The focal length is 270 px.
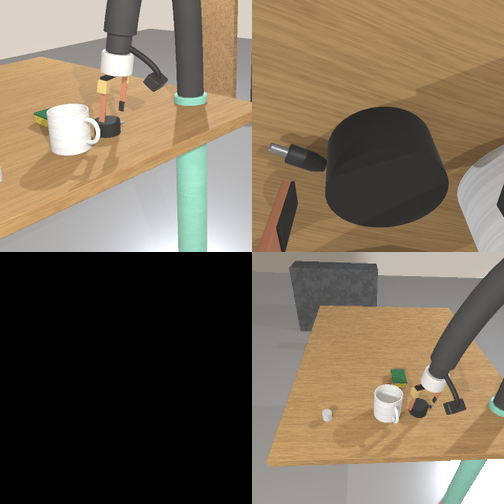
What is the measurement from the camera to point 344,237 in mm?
220

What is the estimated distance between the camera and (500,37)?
128 millimetres

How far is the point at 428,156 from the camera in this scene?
0.124m

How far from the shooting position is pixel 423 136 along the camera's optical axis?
5.35 inches

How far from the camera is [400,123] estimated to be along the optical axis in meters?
0.135

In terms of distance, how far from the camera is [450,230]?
0.746ft

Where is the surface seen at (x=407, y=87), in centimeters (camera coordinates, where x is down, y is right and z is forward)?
(-1.9, 1.4, 13.9)

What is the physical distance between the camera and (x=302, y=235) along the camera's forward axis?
0.213 m

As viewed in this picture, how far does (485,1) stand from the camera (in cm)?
11.7

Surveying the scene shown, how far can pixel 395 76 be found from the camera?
134mm

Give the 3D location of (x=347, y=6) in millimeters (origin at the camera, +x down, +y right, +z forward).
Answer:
(-49, -13, 111)
